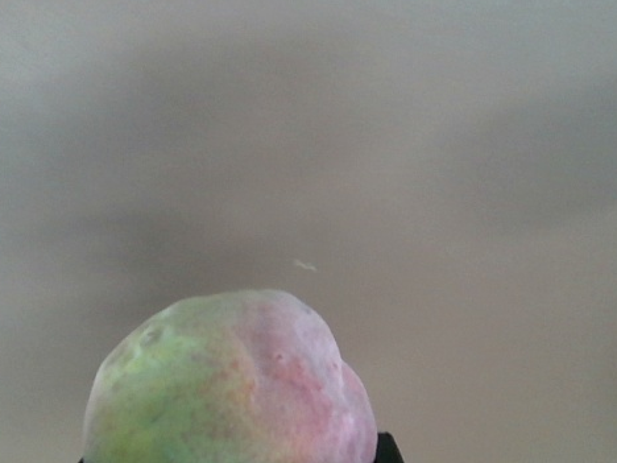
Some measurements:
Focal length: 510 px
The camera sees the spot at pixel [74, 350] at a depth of 38 centimetres.
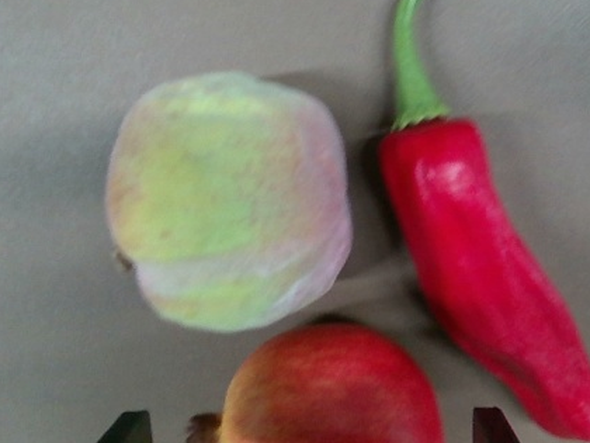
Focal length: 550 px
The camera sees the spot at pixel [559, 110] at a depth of 17 centimetres.
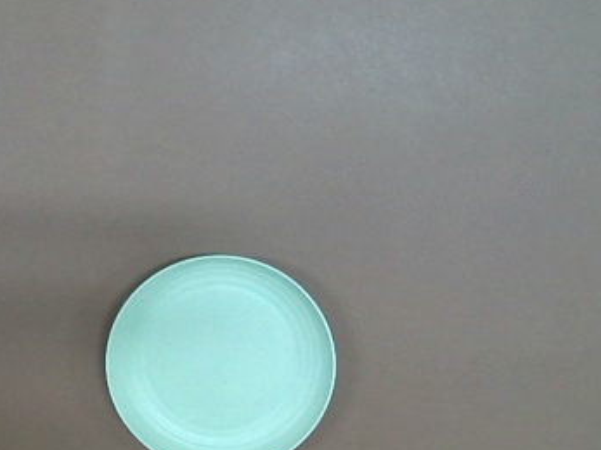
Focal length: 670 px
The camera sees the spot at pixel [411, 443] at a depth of 69 centimetres.
